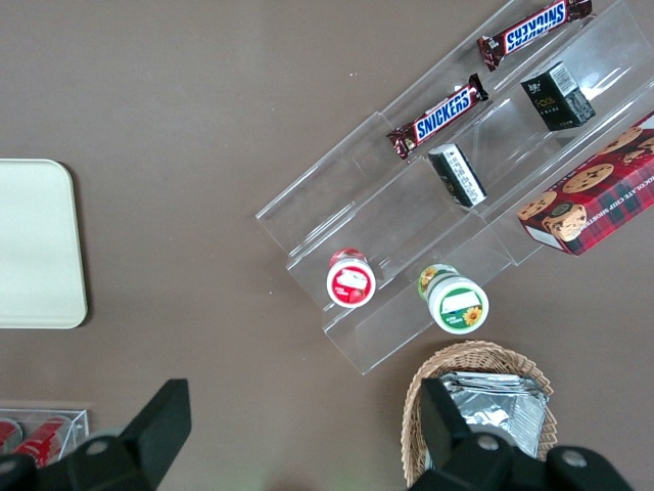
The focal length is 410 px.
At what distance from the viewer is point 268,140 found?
574 millimetres

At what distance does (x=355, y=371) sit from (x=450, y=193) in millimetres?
315

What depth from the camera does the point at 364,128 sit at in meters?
0.568

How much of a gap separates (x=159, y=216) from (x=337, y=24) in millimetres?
367

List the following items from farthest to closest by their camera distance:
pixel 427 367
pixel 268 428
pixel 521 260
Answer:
pixel 268 428, pixel 427 367, pixel 521 260

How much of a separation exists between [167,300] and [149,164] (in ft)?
0.669

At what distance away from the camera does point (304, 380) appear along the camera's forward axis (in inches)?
25.44

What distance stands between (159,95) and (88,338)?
0.384 metres

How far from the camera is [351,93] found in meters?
0.563

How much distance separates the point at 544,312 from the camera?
2.070 ft

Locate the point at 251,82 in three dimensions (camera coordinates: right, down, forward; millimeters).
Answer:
(-112, -220, 559)

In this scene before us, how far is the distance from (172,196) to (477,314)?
1.464 ft

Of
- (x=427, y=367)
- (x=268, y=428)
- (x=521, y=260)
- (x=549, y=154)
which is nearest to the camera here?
(x=521, y=260)

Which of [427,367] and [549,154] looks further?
[427,367]

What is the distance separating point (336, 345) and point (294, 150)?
0.293 metres

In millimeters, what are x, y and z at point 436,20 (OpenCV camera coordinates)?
(139, -297, 547)

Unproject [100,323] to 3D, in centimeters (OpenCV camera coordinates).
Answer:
(-35.8, 12.5, 62.8)

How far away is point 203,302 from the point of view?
2.037ft

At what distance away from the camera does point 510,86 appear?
0.531 meters

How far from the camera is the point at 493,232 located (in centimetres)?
50.0

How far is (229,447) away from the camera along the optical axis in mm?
665

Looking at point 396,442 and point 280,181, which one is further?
point 396,442

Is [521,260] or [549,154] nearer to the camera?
[521,260]
